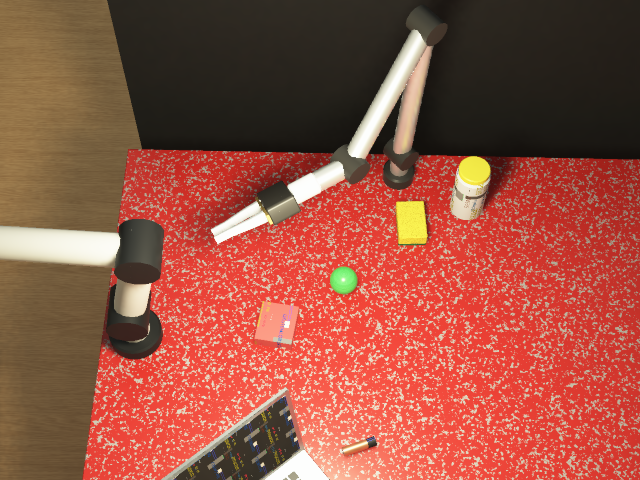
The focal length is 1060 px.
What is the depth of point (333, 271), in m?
2.15
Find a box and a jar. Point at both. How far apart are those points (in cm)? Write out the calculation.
Box: at (276, 325), depth ≈ 210.4 cm
Jar: at (470, 188), depth ≈ 215.6 cm
Offset across the image ≈ 47.9 cm
Depth offset = 215.6 − 210.4 = 5.2 cm
Distance = √(offset across the image² + depth offset²) = √(47.9² + 5.2²) = 48.2 cm
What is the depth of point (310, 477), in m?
1.96
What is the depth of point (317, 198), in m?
2.29
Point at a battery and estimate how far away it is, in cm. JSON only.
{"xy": [359, 446], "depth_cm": 198.8}
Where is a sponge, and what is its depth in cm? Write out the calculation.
Pixel: (411, 223)
Edge pixels: (409, 201), (413, 244)
Size in pixels = √((413 − 409)² + (244 − 201)²) = 43 px
Actual size ≈ 9.6 cm
Depth = focal length × actual size / size in pixels = 1060 × 9.6 / 43 = 236.7 cm
